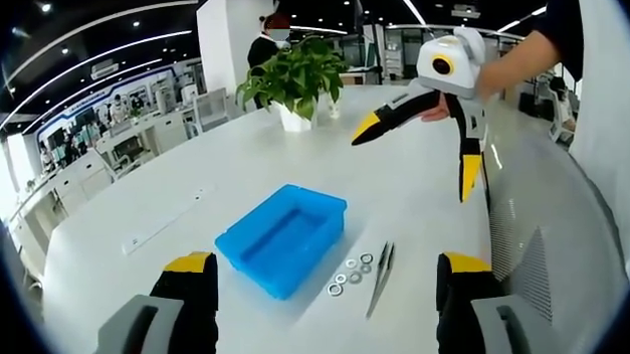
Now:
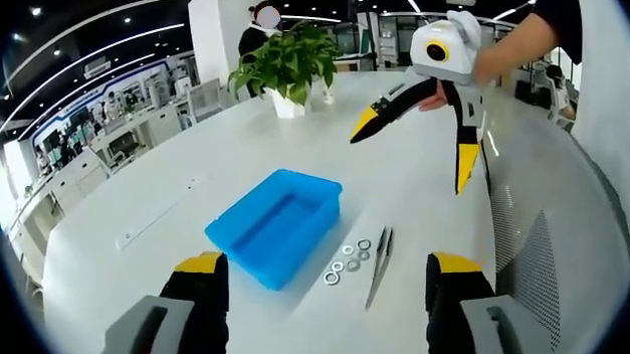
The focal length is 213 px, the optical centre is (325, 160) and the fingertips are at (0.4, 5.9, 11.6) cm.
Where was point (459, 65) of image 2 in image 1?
[463, 80]
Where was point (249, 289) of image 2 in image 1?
[255, 297]
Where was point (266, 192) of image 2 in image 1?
[273, 206]
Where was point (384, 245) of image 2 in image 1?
[385, 259]
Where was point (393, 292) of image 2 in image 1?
[393, 303]
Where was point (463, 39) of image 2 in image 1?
[468, 55]
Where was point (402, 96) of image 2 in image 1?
[405, 104]
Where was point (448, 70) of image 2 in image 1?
[452, 84]
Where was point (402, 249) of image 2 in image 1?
[403, 263]
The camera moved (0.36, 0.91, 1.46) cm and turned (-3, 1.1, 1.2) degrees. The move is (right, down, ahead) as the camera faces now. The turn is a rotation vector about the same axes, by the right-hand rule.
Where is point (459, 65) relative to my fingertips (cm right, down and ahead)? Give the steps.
Match in image 1: (463, 80)
Lens distortion: too large to triangulate
Estimated depth ≈ 17.8 cm
Right of the camera ≈ 14.3 cm
Down from the camera ≈ -10.1 cm
Offset = (right, down, depth) - fingertips = (14.3, -10.1, 17.8) - (0.4, 5.9, 11.6) = (13.9, -16.0, 6.2) cm
Between the fingers? no
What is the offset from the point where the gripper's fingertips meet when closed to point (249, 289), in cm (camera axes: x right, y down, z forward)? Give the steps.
Match in image 1: (255, 297)
Lens distortion: too large to triangulate
Estimated depth ≈ 21.3 cm
Right of the camera ≈ -9.3 cm
Down from the camera ≈ 15.7 cm
Offset = (right, down, depth) - fingertips = (-9.3, 15.7, 21.3) - (0.4, 5.9, 11.6) = (-9.7, 9.8, 9.7) cm
Between the fingers? no
